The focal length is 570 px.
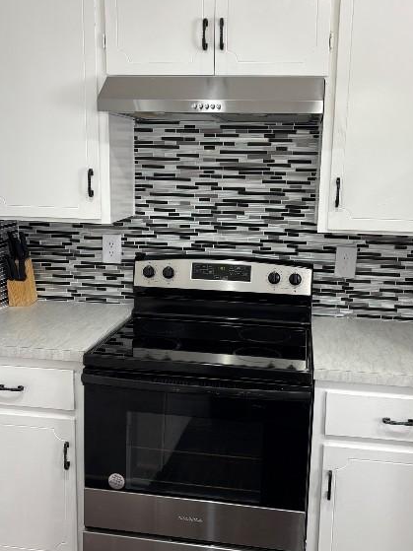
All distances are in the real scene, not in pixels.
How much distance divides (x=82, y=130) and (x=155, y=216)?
0.51 metres

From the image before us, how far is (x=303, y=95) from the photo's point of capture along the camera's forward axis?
180cm

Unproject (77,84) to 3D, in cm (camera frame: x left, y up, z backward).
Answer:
(46, 68, -202)

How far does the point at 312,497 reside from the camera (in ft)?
6.24

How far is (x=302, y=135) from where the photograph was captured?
2248 millimetres

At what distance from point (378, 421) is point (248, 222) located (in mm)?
940

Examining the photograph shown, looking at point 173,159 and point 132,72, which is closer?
point 132,72

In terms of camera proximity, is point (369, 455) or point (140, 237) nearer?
point (369, 455)

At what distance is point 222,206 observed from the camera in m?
2.36

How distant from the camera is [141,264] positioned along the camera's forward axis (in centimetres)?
232

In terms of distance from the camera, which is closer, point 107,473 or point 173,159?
point 107,473

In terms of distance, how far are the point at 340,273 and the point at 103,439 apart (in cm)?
111

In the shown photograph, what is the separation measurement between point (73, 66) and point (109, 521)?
1566 mm

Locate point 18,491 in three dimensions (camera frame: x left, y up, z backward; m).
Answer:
(0.67, -0.77, -2.09)

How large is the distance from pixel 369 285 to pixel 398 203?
18.5 inches

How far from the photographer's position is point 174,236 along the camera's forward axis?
7.95 ft

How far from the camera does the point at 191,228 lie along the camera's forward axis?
2.40 meters

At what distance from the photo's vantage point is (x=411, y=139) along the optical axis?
188 cm

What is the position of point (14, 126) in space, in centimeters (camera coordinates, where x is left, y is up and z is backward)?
(70, 54, -209)

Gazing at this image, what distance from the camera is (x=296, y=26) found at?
1861 mm

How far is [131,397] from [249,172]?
3.32 feet
